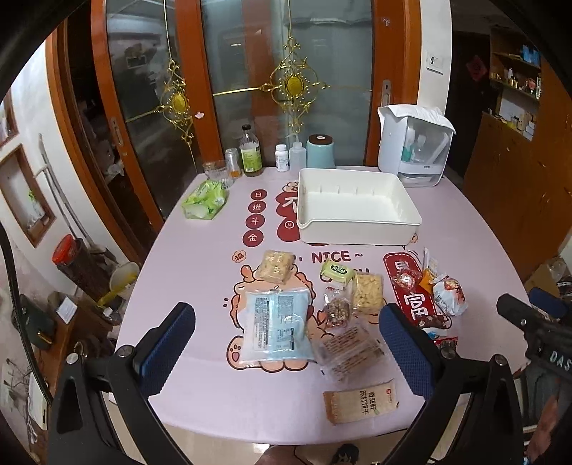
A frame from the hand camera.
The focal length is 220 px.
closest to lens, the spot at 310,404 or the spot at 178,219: the spot at 310,404
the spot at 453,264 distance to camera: 18.7 inches
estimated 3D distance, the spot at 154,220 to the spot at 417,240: 49.7 inches
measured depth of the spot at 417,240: 21.4 inches
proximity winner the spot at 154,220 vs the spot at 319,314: the spot at 319,314
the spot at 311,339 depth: 15.3 inches
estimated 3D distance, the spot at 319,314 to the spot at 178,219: 20.9 inches
